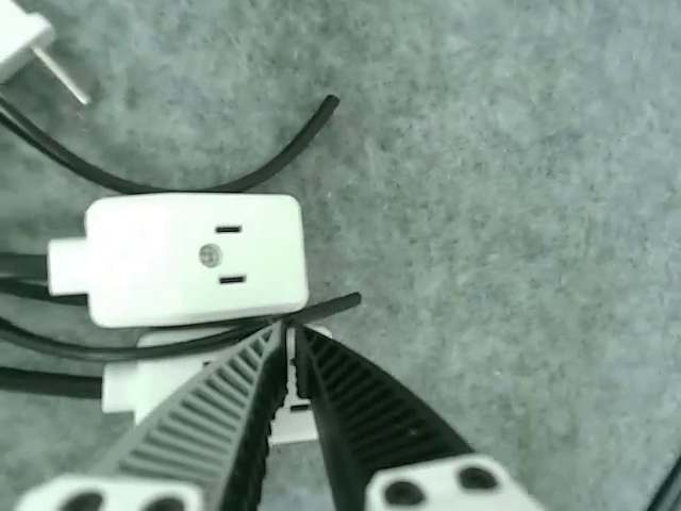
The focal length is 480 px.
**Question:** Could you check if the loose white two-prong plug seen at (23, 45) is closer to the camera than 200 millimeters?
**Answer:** Yes

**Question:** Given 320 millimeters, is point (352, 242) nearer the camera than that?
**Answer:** Yes

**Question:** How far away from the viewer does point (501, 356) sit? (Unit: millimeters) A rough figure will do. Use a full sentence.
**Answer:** The image puts point (501, 356) at a depth of 186 millimeters.

